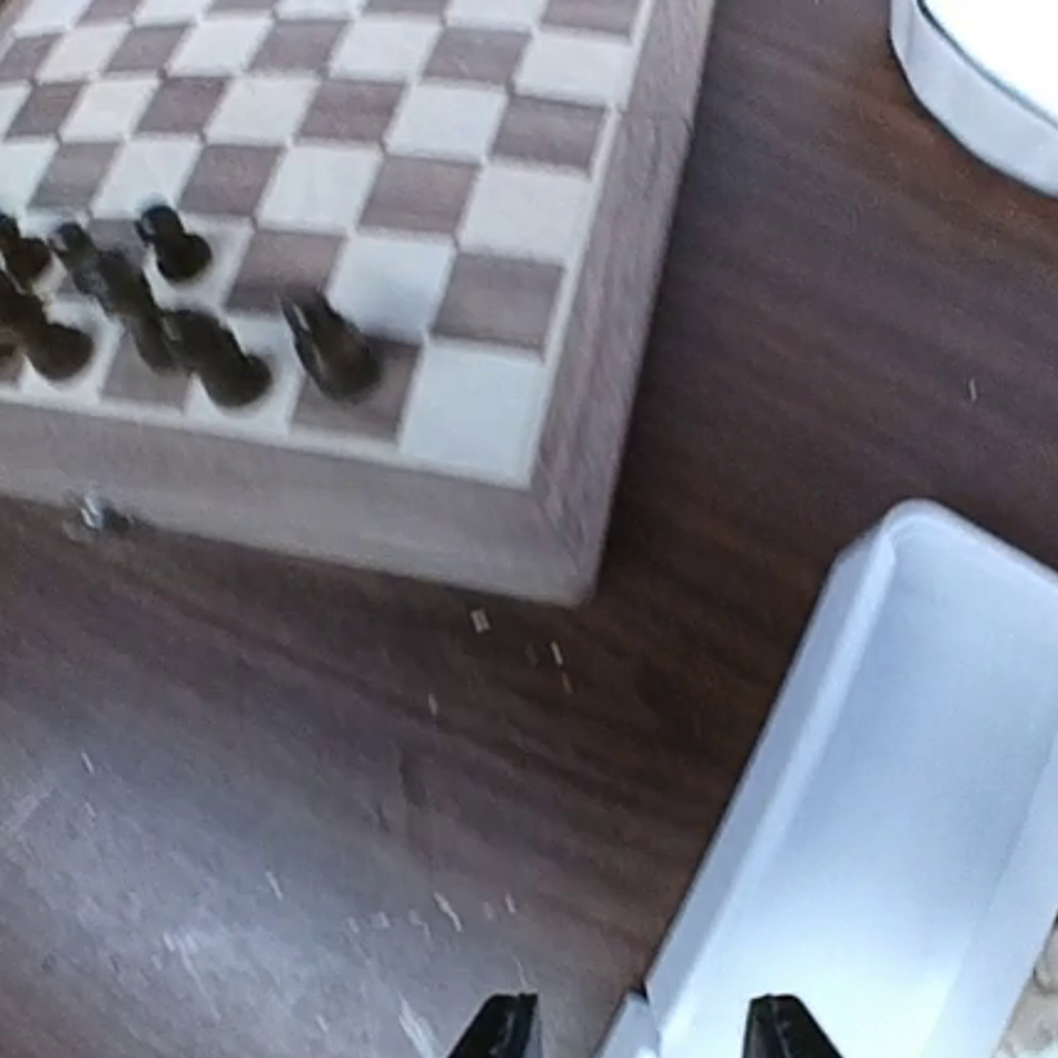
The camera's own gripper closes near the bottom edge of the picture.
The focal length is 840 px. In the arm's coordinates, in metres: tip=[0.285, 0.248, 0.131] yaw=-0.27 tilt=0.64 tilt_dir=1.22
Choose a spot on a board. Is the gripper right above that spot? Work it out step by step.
Board: at (459, 167)
Where the gripper would land: (614, 903)
Gap right in the picture ~ -0.043 m
Gap up in the picture ~ 0.197 m
Picture right, in the arm's axes = (cos(yaw), sin(yaw)) = (cos(-0.27), sin(-0.27)) = (0.964, -0.267)
Picture up, in the arm's axes = (-sin(yaw), cos(yaw)) = (0.267, 0.964)
Move = gap right * picture right + gap up * picture up = -0.043 * (0.964, -0.267) + 0.197 * (0.267, 0.964) = (0.011, 0.201) m
New position = tip + move = (0.285, 0.248) + (0.011, 0.201) = (0.296, 0.449) m
Distance to move = sqrt(0.011**2 + 0.201**2) = 0.201 m
Lined up (within 0.02 m)? 0.201 >= 0.02, so no
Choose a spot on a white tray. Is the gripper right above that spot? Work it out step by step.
White tray: at (890, 865)
Where the gripper would land: (614, 903)
Gap right in the picture ~ 0.074 m
Gap up in the picture ~ 0.006 m
Picture right, in the arm's axes = (cos(yaw), sin(yaw)) = (cos(-0.27), sin(-0.27)) = (0.964, -0.267)
Picture up, in the arm's axes = (-sin(yaw), cos(yaw)) = (0.267, 0.964)
Move = gap right * picture right + gap up * picture up = 0.074 * (0.964, -0.267) + 0.006 * (0.267, 0.964) = (0.073, -0.014) m
New position = tip + move = (0.285, 0.248) + (0.073, -0.014) = (0.358, 0.234) m
Distance to move = sqrt(0.073**2 + (-0.014)**2) = 0.074 m
Lined up (within 0.02 m)? 0.074 >= 0.02, so no
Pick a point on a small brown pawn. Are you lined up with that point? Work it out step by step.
Small brown pawn: at (333, 348)
Where the gripper would land: (614, 903)
Gap right in the picture ~ -0.065 m
Gap up in the picture ~ 0.127 m
Picture right, in the arm's axes = (cos(yaw), sin(yaw)) = (cos(-0.27), sin(-0.27)) = (0.964, -0.267)
Picture up, in the arm's axes = (-sin(yaw), cos(yaw)) = (0.267, 0.964)
Move = gap right * picture right + gap up * picture up = -0.065 * (0.964, -0.267) + 0.127 * (0.267, 0.964) = (-0.029, 0.140) m
New position = tip + move = (0.285, 0.248) + (-0.029, 0.140) = (0.256, 0.388) m
Distance to move = sqrt((-0.029)**2 + 0.140**2) = 0.143 m
Lined up (within 0.02 m)? 0.143 >= 0.02, so no
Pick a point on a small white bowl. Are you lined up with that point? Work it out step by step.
Small white bowl: at (994, 122)
Where the gripper would land: (614, 903)
Gap right in the picture ~ 0.127 m
Gap up in the picture ~ 0.234 m
Picture right, in the arm's axes = (cos(yaw), sin(yaw)) = (cos(-0.27), sin(-0.27)) = (0.964, -0.267)
Picture up, in the arm's axes = (-sin(yaw), cos(yaw)) = (0.267, 0.964)
Move = gap right * picture right + gap up * picture up = 0.127 * (0.964, -0.267) + 0.234 * (0.267, 0.964) = (0.185, 0.192) m
New position = tip + move = (0.285, 0.248) + (0.185, 0.192) = (0.470, 0.440) m
Distance to move = sqrt(0.185**2 + 0.192**2) = 0.267 m
Lined up (within 0.02 m)? 0.267 >= 0.02, so no
